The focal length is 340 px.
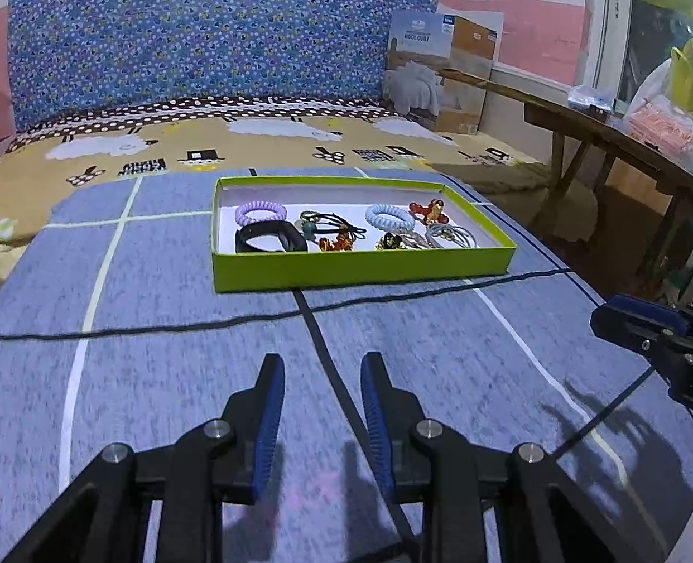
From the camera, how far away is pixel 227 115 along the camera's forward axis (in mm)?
1032

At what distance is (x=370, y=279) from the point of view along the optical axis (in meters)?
0.272

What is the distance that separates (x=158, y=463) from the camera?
6.5 centimetres

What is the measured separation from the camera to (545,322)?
271 mm

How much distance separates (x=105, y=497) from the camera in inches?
1.86

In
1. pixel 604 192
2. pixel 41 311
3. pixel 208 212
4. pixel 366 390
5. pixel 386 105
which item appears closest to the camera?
pixel 366 390

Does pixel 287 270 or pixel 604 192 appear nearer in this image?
pixel 287 270

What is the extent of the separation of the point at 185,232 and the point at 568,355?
1.187ft

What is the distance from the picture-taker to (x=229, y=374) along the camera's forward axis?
0.186 metres

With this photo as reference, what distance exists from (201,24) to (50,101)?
0.680 m

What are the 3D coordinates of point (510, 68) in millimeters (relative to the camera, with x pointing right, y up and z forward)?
(754, 940, 1193)

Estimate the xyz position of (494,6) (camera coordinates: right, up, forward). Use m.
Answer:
(0.747, 1.303, 1.136)

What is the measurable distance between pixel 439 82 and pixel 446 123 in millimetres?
177

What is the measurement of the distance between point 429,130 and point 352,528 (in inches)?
55.60

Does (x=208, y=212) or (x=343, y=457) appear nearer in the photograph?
(x=343, y=457)

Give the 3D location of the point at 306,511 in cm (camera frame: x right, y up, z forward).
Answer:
(-1.6, -10.4, 12.9)

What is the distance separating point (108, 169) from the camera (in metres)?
0.561

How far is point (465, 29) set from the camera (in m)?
1.023

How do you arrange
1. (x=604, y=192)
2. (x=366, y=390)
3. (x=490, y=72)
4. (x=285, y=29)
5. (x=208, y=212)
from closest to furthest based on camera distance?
(x=366, y=390), (x=208, y=212), (x=604, y=192), (x=285, y=29), (x=490, y=72)

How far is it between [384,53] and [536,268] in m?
1.473

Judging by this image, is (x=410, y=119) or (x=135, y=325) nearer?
(x=135, y=325)

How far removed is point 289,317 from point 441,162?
0.810 m

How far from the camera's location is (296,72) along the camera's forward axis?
4.162ft
